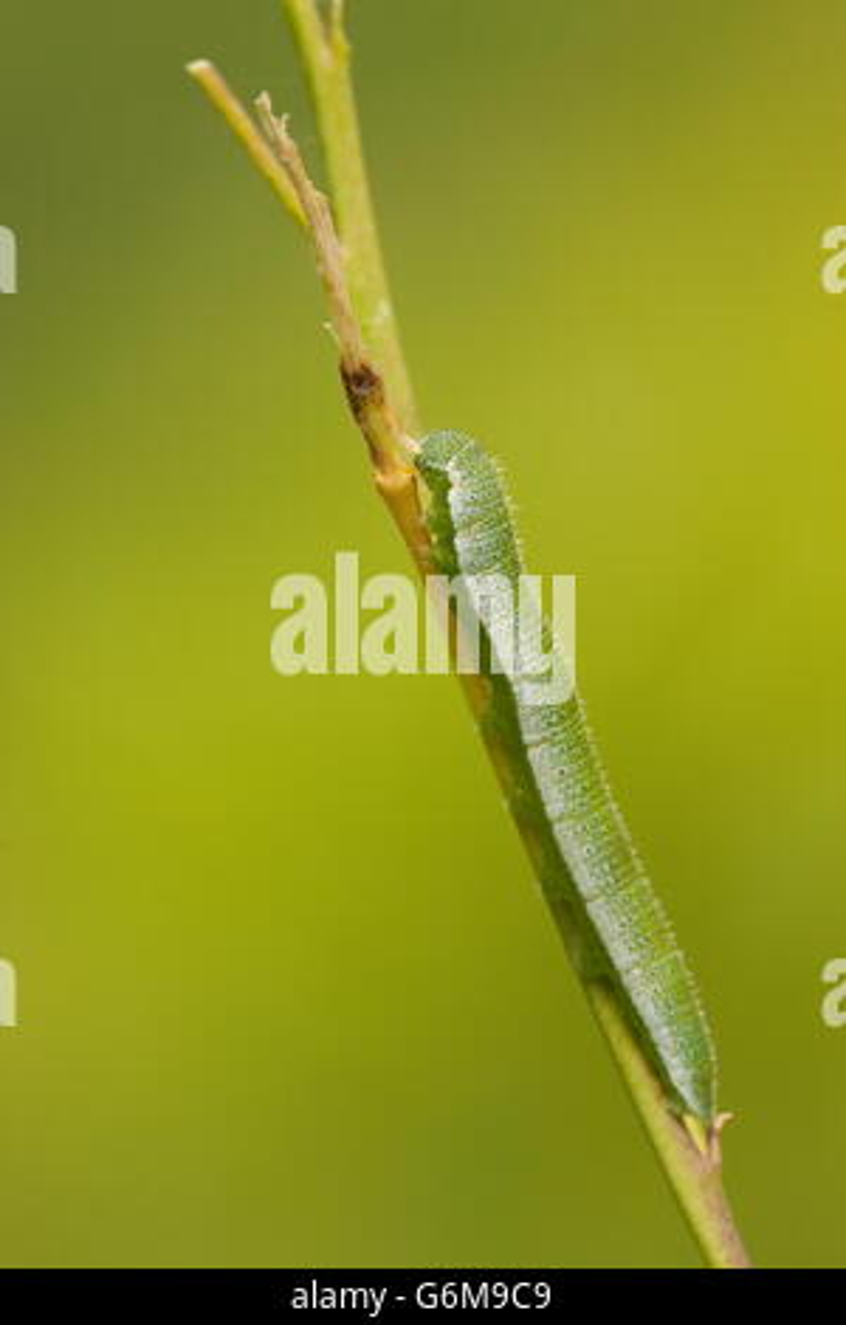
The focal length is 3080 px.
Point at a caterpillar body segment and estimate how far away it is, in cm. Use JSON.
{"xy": [568, 782], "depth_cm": 12.8}
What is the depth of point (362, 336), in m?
0.104
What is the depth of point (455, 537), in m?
0.126
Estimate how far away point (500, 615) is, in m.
0.126
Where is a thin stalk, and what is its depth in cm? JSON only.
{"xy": [246, 133], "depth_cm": 10.9}
